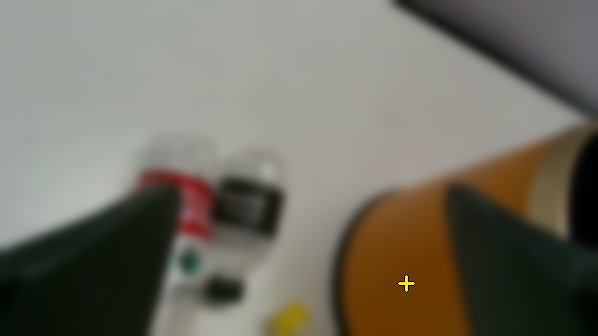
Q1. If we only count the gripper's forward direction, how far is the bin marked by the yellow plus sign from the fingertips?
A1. 7.7 centimeters

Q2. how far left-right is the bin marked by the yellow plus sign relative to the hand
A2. 6.8 centimeters right

